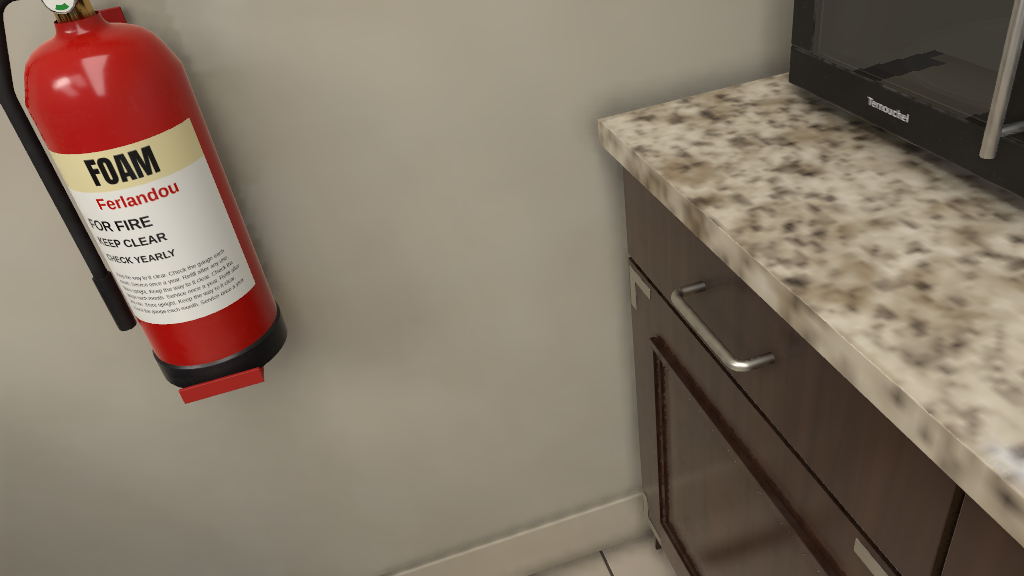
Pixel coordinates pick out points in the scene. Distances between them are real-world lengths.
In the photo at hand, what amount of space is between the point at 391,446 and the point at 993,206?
88.6cm

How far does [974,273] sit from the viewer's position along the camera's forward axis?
0.607m

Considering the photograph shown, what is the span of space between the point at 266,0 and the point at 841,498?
77.7 centimetres

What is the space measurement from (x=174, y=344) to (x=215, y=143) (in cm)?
24.3

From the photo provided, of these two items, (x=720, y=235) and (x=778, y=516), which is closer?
(x=720, y=235)

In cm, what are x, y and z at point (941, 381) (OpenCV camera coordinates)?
(29.5, 6.4, 51.5)

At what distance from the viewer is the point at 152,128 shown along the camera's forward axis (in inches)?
27.89

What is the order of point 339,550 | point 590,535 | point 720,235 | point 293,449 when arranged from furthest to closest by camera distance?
point 590,535 → point 339,550 → point 293,449 → point 720,235

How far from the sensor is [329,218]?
0.978 m

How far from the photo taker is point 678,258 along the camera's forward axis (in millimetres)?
905

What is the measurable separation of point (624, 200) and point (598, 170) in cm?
6.8

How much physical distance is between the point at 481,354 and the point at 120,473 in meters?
0.552

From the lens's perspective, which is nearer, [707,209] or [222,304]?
[707,209]

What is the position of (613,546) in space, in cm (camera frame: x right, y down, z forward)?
(20.2, 51.4, 149.1)

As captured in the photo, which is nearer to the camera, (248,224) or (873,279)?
(873,279)

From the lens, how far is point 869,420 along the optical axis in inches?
23.89

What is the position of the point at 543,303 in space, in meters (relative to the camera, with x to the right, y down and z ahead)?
(0.048, 0.024, 1.146)

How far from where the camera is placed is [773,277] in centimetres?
64.4

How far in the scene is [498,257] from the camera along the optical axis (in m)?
1.081

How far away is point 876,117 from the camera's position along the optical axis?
0.811 metres

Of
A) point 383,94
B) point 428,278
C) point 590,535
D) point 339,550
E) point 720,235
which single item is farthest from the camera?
point 590,535

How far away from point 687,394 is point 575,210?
0.990ft

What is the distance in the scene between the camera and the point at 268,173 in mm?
925
